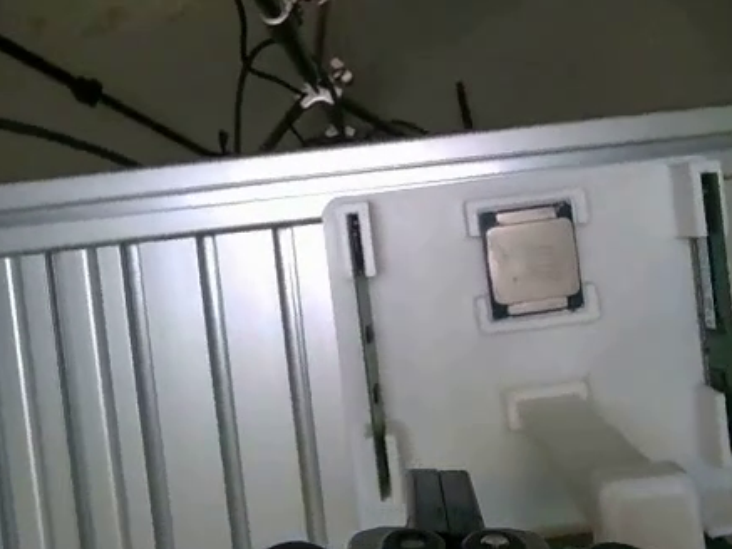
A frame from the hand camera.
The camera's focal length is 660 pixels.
Question: Is the square silver processor at (530,260) at less than 51 centimetres from the camera? Answer yes or no.
Answer: Yes.

Question: Say the depth of the floor at (610,35). No need to be exact. Spell it out.
Answer: One hundred thirteen centimetres.

Question: How far into the scene is the ribbed metal bench at (74,387), counting from the camera? No need to be exact. Spell it out.
Answer: Thirty-four centimetres.

Question: Measured from the camera, is the surface at (662,42) farther than the white holder at (434,320)? Answer yes or no.
Answer: Yes.

Question: In this picture, how far from the camera is the dark-green ram at (722,335)? No need to be exact. Spell it out.
Answer: Thirty centimetres.

Question: Find the depth of the thin dark strip at (371,370). No need to be exact. Spell it out.
Answer: Thirty-one centimetres.

